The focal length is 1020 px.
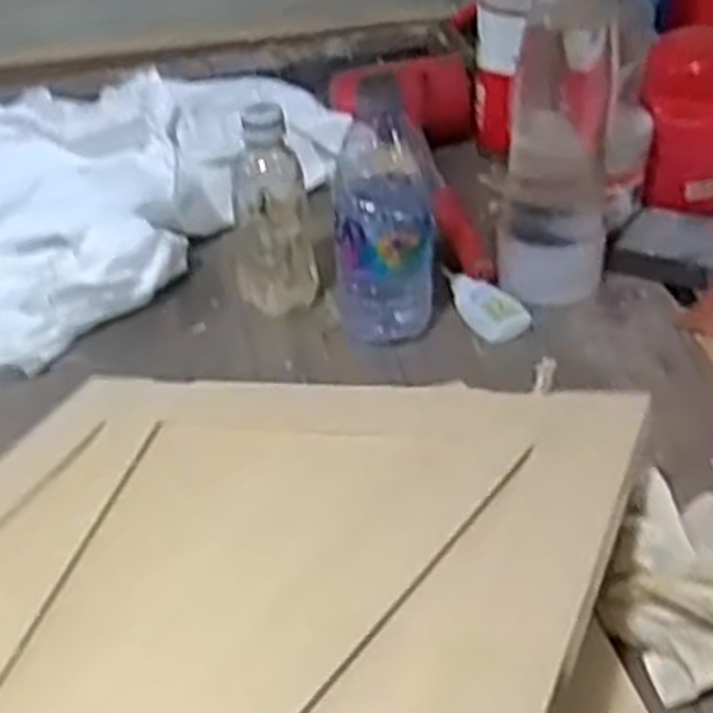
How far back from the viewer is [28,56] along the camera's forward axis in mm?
1204

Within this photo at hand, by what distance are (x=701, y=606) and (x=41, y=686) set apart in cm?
31.9

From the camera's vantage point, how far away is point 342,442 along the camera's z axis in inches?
22.47

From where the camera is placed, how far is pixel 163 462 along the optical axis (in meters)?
0.590

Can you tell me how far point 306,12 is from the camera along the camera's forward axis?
1282 mm

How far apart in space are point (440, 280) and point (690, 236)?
19.3 centimetres

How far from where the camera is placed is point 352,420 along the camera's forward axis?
595 mm

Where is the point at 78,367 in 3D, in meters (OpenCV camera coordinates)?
(-0.210, 0.008, 0.759)

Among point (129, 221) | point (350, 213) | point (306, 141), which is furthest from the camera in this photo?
point (306, 141)

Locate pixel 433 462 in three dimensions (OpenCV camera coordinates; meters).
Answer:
(0.040, 0.056, 0.538)

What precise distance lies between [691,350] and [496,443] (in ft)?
0.857

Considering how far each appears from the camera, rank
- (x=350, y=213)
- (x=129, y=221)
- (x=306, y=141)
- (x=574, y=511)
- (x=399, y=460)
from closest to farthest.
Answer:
(x=574, y=511) → (x=399, y=460) → (x=350, y=213) → (x=129, y=221) → (x=306, y=141)

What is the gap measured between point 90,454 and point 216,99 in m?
0.450

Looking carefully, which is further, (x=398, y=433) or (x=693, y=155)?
(x=693, y=155)

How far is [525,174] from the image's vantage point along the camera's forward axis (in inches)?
29.44

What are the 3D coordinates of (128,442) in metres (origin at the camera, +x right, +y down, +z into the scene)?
(-0.142, 0.053, 0.623)

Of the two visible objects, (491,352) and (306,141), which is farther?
(306,141)

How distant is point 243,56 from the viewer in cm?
112.6

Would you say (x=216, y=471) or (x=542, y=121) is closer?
(x=216, y=471)

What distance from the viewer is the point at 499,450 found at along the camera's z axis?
53.5 cm

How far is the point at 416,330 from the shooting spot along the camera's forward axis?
0.770 meters

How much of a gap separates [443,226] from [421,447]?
332 mm
